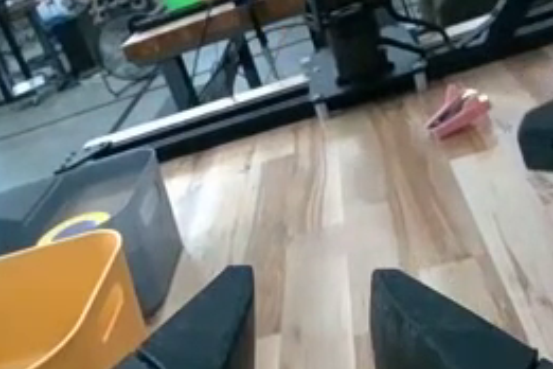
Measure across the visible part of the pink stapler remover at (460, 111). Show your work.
Actual span ≈ 4.9 cm
Endpoints: (446, 136), (473, 90)
Apparent span = √((473 - 446)² + (136 - 90)²) = 53 px
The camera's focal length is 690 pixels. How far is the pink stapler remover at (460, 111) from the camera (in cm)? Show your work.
Depth = focal length × actual span / apparent span = 690 × 4.9 / 53 = 63.8 cm
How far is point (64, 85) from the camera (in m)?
5.24
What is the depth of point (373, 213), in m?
0.52
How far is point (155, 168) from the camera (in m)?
0.55
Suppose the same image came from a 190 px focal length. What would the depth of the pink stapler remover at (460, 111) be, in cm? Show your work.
Depth = focal length × actual span / apparent span = 190 × 4.9 / 53 = 17.6 cm
